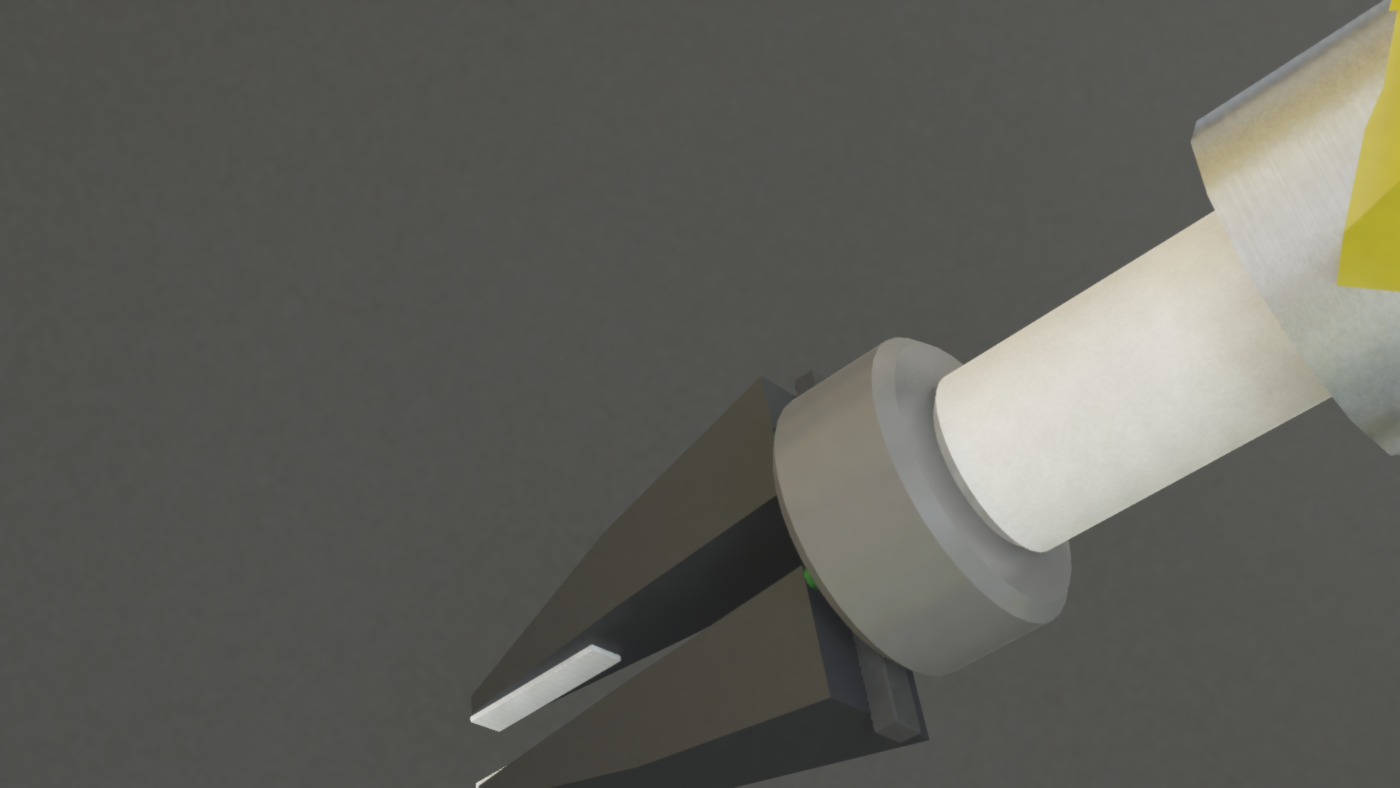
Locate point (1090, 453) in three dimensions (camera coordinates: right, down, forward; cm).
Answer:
(7.3, 1.1, 33.9)

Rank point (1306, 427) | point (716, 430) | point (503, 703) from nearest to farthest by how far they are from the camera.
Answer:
1. point (716, 430)
2. point (503, 703)
3. point (1306, 427)

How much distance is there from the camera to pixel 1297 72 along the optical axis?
0.315m

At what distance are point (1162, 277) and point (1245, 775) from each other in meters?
0.288

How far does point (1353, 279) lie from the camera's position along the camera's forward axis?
29.6cm

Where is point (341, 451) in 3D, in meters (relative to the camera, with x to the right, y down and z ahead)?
(-0.124, 0.020, 0.627)

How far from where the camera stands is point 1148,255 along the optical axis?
34.2cm

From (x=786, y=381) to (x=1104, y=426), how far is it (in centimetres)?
30.7

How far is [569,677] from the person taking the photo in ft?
1.407

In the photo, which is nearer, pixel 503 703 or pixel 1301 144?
pixel 1301 144

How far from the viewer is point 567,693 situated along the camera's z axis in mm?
438

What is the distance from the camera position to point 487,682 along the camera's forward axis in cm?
43.8

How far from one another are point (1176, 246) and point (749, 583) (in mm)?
128

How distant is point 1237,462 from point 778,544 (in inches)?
11.00

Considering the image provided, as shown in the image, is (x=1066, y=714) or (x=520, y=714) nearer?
(x=520, y=714)

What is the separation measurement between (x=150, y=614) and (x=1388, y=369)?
16.78 inches

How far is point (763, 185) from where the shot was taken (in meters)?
0.681

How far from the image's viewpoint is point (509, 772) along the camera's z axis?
1.378 ft

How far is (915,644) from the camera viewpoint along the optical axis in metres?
0.356

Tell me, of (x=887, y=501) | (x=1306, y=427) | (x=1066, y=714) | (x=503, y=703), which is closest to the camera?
(x=887, y=501)

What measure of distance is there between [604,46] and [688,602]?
0.355 meters

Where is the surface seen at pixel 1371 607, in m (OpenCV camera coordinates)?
(0.221, 0.070, 0.595)

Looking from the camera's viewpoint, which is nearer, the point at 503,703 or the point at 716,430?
the point at 716,430
